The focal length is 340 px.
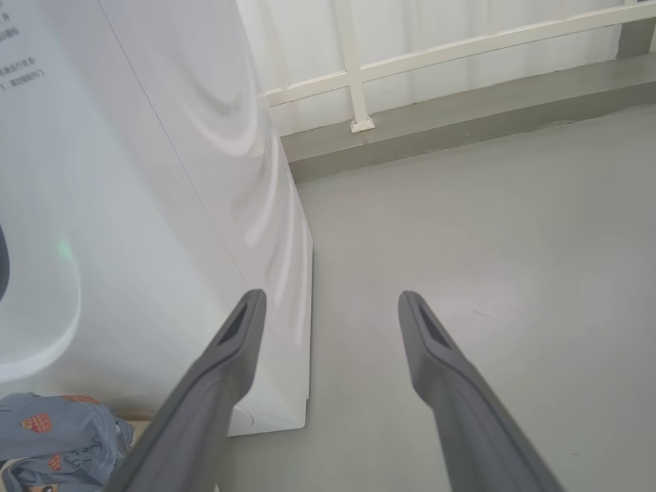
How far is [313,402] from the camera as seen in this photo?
0.48m

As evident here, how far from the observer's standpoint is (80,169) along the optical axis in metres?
0.21

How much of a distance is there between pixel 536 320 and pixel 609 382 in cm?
11.9

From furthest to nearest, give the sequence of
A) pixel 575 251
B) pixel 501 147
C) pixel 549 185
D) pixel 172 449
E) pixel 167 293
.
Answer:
pixel 501 147 > pixel 549 185 > pixel 575 251 > pixel 167 293 > pixel 172 449

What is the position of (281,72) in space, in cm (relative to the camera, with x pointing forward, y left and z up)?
(108.2, 14.2, 53.3)

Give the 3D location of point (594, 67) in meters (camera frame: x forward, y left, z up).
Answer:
(1.086, -0.840, 0.561)

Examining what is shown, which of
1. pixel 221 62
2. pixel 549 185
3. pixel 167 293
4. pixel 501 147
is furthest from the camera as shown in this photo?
pixel 501 147

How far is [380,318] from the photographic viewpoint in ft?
1.91

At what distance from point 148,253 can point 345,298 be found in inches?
17.43

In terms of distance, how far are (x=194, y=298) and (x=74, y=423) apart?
172 mm

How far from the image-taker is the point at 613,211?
2.121 feet

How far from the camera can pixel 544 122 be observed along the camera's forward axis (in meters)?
0.98

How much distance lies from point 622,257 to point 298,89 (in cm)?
93.5

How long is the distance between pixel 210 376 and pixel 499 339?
51.8 cm

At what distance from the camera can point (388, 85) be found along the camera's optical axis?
1.15 metres

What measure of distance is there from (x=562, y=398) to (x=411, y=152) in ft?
2.62

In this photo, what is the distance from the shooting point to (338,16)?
38.91 inches

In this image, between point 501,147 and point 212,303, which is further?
point 501,147

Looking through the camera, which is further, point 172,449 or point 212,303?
point 212,303

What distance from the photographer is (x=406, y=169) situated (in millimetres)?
1005

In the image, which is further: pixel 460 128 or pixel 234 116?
pixel 460 128

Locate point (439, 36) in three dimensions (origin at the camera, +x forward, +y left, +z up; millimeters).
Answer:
(1041, -330, 617)

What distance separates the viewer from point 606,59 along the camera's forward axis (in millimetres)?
1118
